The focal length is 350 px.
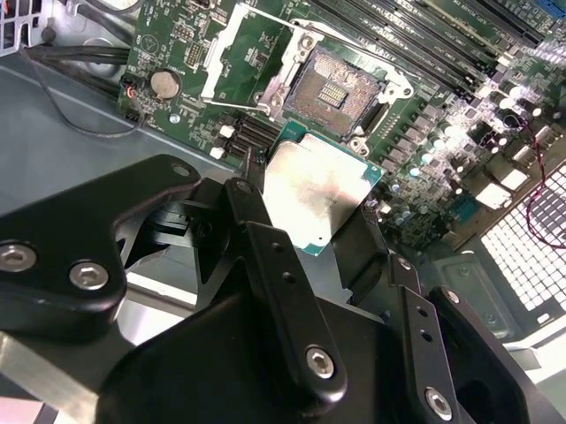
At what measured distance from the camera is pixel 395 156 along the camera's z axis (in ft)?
0.92

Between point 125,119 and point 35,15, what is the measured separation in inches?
3.32

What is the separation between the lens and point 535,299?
8.97 inches

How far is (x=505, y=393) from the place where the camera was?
88mm

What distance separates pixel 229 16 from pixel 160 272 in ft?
0.57

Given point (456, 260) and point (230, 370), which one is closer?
point (230, 370)

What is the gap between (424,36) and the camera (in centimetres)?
23.4

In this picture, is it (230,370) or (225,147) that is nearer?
(230,370)

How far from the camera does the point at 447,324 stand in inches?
4.29

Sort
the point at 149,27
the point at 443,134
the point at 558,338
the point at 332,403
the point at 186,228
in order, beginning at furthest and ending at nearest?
the point at 443,134 > the point at 149,27 > the point at 558,338 > the point at 186,228 > the point at 332,403

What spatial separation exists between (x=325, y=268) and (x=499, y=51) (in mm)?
179

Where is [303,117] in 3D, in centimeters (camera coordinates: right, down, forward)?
(1.7, -7.1, 26.8)

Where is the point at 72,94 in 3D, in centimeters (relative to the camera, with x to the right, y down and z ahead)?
(-15.8, -8.6, 26.1)

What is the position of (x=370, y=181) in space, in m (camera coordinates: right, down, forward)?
(0.037, -0.012, 0.148)

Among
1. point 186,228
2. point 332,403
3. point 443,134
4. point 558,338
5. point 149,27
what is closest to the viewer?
point 332,403

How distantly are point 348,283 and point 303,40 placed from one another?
17.2cm

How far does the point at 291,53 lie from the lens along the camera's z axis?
0.24 meters

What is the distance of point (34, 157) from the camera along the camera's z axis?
0.667ft

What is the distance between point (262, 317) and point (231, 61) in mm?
219

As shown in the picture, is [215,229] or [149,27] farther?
[149,27]

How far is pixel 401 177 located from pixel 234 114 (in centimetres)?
14.9

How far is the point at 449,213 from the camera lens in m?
0.32

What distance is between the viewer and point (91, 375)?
5.8cm
